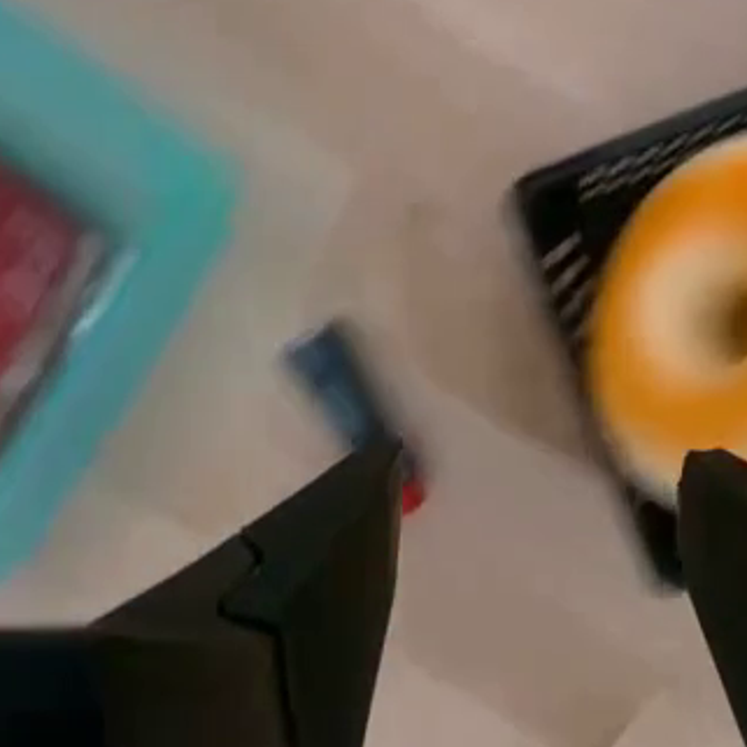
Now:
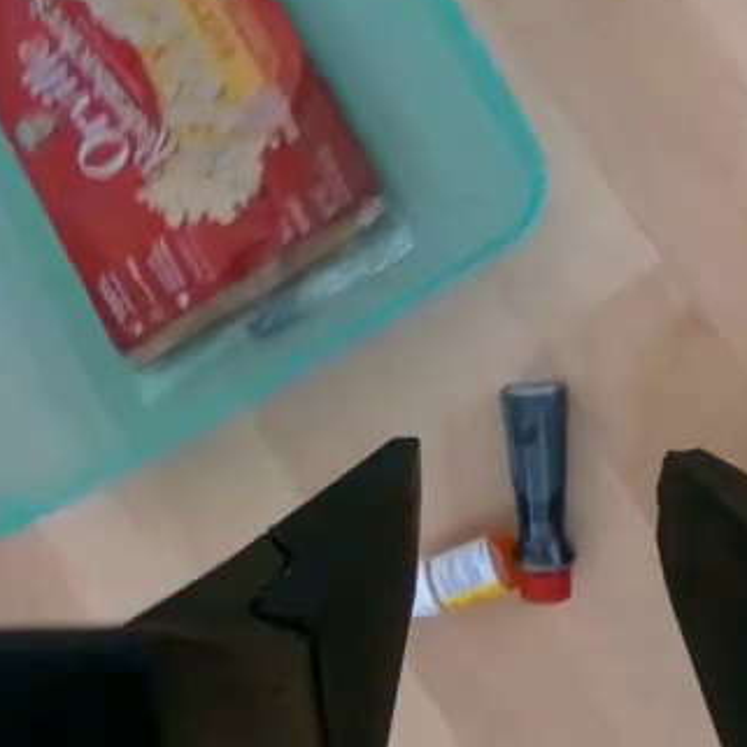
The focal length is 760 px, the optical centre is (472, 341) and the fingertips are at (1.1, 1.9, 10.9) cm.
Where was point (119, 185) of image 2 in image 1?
out of view
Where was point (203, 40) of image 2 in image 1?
out of view
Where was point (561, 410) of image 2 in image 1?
[338, 345]
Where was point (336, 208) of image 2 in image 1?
[56, 261]
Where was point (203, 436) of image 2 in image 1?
[57, 513]
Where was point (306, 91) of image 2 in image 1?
out of view
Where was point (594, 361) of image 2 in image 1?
[356, 284]
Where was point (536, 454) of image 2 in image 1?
[333, 395]
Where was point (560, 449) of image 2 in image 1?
[353, 380]
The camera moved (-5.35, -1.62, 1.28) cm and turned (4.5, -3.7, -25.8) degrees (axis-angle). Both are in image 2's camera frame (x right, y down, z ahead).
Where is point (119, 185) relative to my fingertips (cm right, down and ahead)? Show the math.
Match in image 1: out of view, so can't triangulate
Depth ≈ 24.1 cm
Right of the camera = (x - centre x) · depth / focal length = (119 - 472) · 24.1 / 760 = -11.2 cm
Down from the camera = (y - centre y) · depth / focal length = (185 - 341) · 24.1 / 760 = -4.9 cm
Offset = (right, down, depth) - fingertips = (-11.2, -4.9, 24.1) - (1.1, 1.9, 10.9) = (-12.3, -6.8, 13.2) cm
Between the fingers? no
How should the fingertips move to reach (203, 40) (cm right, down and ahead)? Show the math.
Match in image 1: out of view, so can't triangulate
Depth ≈ 23.4 cm
Right of the camera = (x - centre x) · depth / focal length = (203 - 472) · 23.4 / 760 = -8.3 cm
Down from the camera = (y - centre y) · depth / focal length = (40 - 341) · 23.4 / 760 = -9.3 cm
Offset = (right, down, depth) - fingertips = (-8.3, -9.3, 23.4) - (1.1, 1.9, 10.9) = (-9.4, -11.2, 12.5) cm
Between the fingers? no
